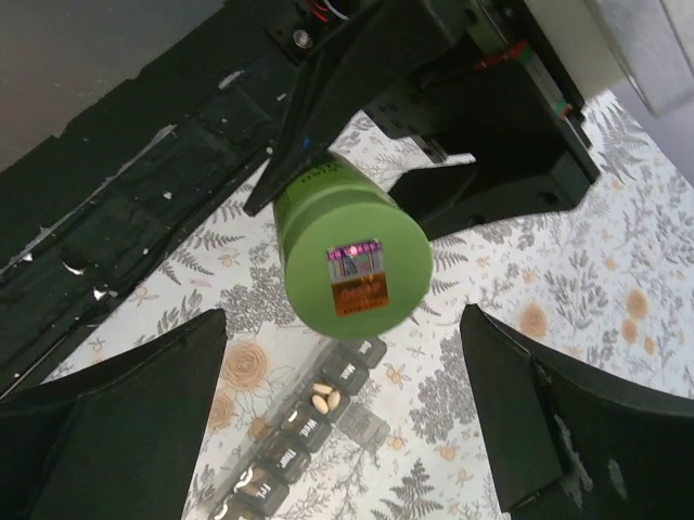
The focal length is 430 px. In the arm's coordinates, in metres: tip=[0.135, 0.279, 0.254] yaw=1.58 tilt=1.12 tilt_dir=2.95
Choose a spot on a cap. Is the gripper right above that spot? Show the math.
Cap: at (352, 272)
Where the gripper would land: (343, 319)
Error right in the image ≈ -0.002 m
Error up in the image ≈ 0.014 m
Image right, in the arm's axes = (cos(yaw), sin(yaw)) = (cos(1.58), sin(1.58)) = (-0.009, 1.000)
Image up, in the arm's axes = (-sin(yaw), cos(yaw)) = (-1.000, -0.009)
Move = error right × image right + error up × image up = -0.002 × (-0.009, 1.000) + 0.014 × (-1.000, -0.009) = (-0.014, -0.002) m
Target = tip + move = (0.135, 0.279) + (-0.014, -0.002) = (0.121, 0.277) m
Distance to move = √((-0.014)² + (-0.002)²) = 0.014 m
Lined up (within 0.02 m)? 0.014 < 0.02, so yes
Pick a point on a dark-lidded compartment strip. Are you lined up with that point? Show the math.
Dark-lidded compartment strip: at (294, 434)
Where the gripper would land: (343, 319)
Error right in the image ≈ 0.045 m, after correcting for the viewing angle (in raw pixels, the point is left of the landing spot)
Error up in the image ≈ -0.076 m
Image right, in the arm's axes = (cos(yaw), sin(yaw)) = (cos(1.58), sin(1.58)) = (-0.009, 1.000)
Image up, in the arm's axes = (-sin(yaw), cos(yaw)) = (-1.000, -0.009)
Move = error right × image right + error up × image up = 0.045 × (-0.009, 1.000) + (-0.076) × (-1.000, -0.009) = (0.076, 0.046) m
Target = tip + move = (0.135, 0.279) + (0.076, 0.046) = (0.211, 0.325) m
Distance to move = √(0.076² + 0.046²) = 0.089 m
Lined up (within 0.02 m)? 0.089 ≥ 0.02, so no
